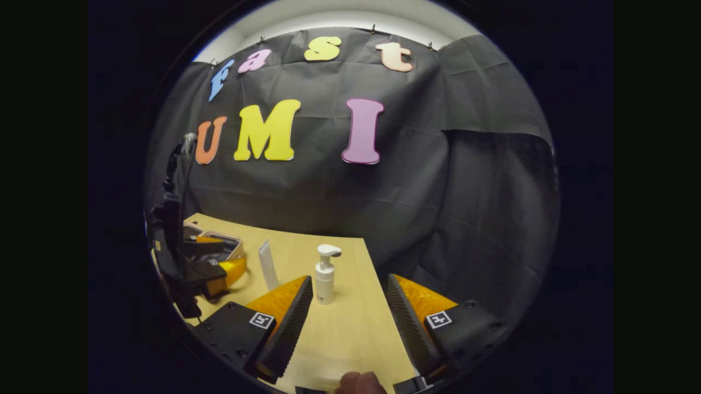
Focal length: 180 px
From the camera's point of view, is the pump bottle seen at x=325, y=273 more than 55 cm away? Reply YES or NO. NO
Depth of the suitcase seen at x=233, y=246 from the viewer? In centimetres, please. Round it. 48 cm
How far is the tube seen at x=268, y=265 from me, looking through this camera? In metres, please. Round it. 0.35 m
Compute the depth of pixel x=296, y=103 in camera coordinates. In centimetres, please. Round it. 64 cm
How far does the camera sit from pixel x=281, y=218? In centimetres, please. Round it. 78 cm
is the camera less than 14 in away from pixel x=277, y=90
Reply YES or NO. NO
